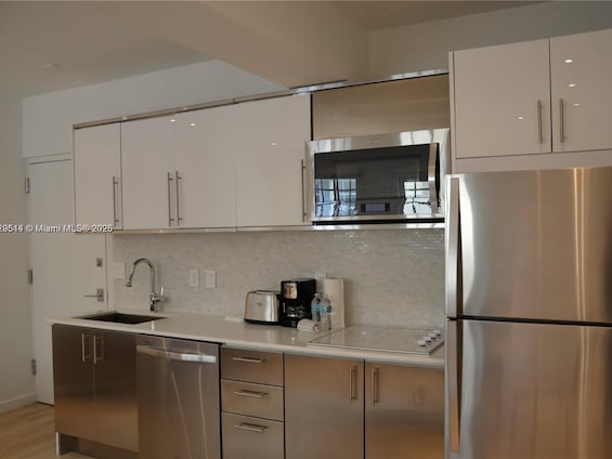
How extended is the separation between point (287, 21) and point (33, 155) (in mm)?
3242

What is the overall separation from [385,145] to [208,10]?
109 cm

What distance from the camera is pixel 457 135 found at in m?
2.38

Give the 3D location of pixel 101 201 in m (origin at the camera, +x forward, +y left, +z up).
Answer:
(3.84, 1.46, 0.20)

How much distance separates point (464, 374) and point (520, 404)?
0.74 feet

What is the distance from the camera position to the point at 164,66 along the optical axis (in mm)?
3907

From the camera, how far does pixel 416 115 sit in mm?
2671

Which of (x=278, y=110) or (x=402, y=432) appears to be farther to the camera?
(x=278, y=110)

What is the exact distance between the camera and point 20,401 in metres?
4.71

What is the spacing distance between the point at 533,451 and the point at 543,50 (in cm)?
162

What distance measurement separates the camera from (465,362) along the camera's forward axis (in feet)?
6.71

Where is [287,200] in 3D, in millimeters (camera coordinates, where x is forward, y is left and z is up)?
(3033, 104, 164)

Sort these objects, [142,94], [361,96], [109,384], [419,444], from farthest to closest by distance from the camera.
[142,94] → [109,384] → [361,96] → [419,444]

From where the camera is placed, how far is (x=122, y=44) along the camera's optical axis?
343 centimetres

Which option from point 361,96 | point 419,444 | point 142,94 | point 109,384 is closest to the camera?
point 419,444

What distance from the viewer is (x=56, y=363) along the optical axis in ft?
12.1

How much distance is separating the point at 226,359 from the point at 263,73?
155 centimetres

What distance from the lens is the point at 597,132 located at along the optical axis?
7.04 ft

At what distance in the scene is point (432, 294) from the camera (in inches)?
117

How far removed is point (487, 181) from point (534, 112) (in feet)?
1.61

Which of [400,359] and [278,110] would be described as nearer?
[400,359]

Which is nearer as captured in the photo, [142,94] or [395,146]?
[395,146]

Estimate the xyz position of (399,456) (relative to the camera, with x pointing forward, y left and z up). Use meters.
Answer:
(2.39, -0.42, -1.03)
